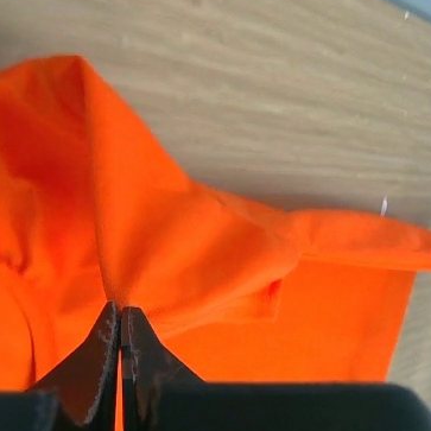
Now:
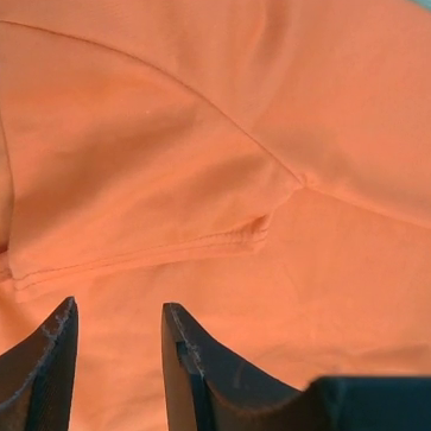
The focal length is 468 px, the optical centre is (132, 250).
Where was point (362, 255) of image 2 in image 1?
hidden
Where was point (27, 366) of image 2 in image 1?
on the gripper
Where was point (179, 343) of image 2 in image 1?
on the gripper
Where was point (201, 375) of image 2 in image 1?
on the gripper
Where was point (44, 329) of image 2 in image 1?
on the gripper
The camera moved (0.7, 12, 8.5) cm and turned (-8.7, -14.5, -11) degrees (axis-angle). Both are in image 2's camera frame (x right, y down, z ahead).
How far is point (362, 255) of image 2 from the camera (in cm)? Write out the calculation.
In image 1: hidden, so can't triangulate
Depth by eye: about 33.0 cm
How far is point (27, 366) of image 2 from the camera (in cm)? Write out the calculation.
In image 1: it moves with the camera, so can't triangulate
Depth by eye: about 9.0 cm
